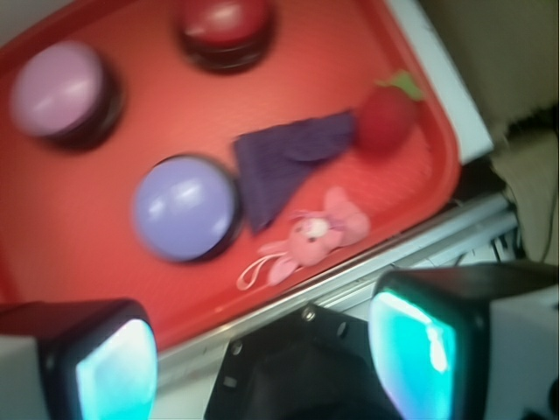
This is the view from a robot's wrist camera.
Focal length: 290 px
> Estimate how far from the lens the red ball at (387, 117) is. In centimetres, please.
Approx. 21.2 cm
> At what distance from the camera does the point at (245, 19) appear in centimetres?
Approx. 21.7 cm
> Give the 3D distance separating the red ball at (387, 117) and the blue cloth at (290, 162). In centimetres, please.
Approx. 8.0 cm
> Quick one: depth of the point at (38, 94) in centimetres?
Approx. 20.7 cm
> From the camera, how far is the blue cloth at (290, 162) in centimetres?
Approx. 22.8 cm
> How far does the camera sit from the point at (295, 120) in centimetres?
Approx. 24.5 cm
> Distance of the point at (435, 67) from the lens in centimetres?
Approx. 25.3 cm
